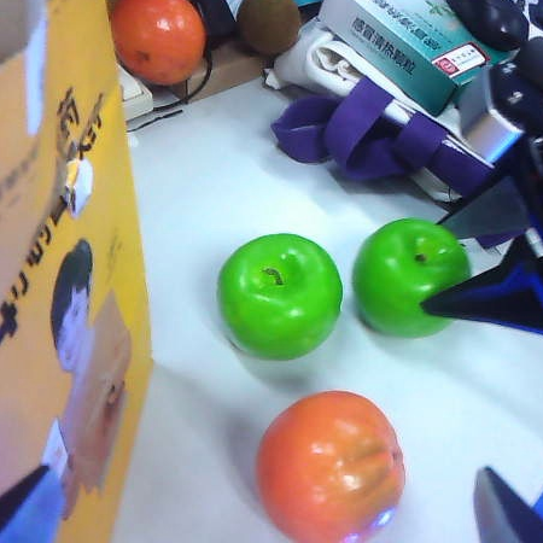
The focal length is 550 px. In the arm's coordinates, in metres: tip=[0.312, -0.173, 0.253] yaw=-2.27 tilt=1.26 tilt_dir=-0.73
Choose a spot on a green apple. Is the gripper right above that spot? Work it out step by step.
Green apple: at (279, 288)
Spot straight below the gripper: below the image
Error right in the image ≈ 0.000 m
Error up in the image ≈ 0.169 m
Image right, in the arm's axes = (cos(yaw), sin(yaw)) = (cos(-2.27), sin(-2.27)) = (-0.644, -0.765)
Image up, in the arm's axes = (-sin(yaw), cos(yaw)) = (0.765, -0.644)
Move = error right · image right + error up · image up = 0.000 · (-0.644, -0.765) + 0.169 · (0.765, -0.644) = (0.129, -0.109) m
Goal = tip + move = (0.312, -0.173) + (0.129, -0.109) = (0.441, -0.282) m
Length of the move = √(0.129² + (-0.109)²) = 0.169 m
Lined up (within 0.02 m)? 0.169 ≥ 0.02, so no
